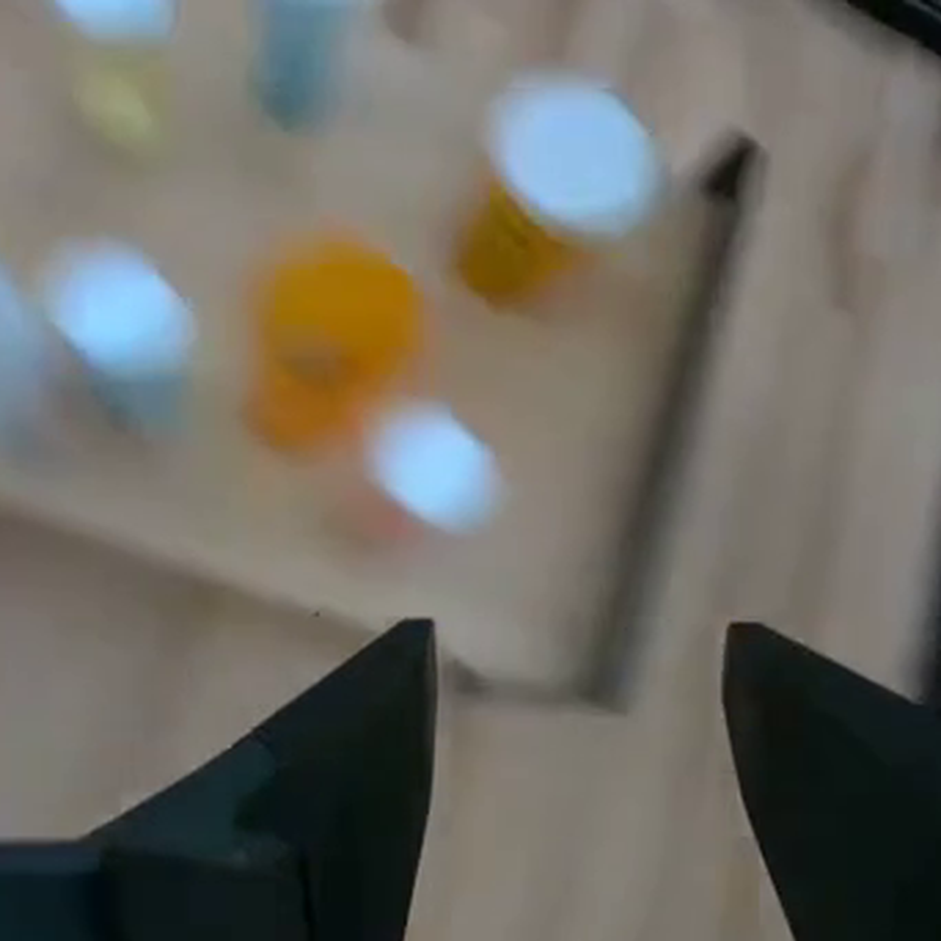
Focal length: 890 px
If someone looks at a mirrored copy of this photo, which side, left or right, should they search for the white-capped yellow bottle @ (119, 83)?
[1] right
[2] left
1
Turning the picture a quarter turn clockwise, is the white-capped yellow bottle @ (119, 83) then above or below the pale white cap @ (430, 463)?
[1] below
[2] above
2
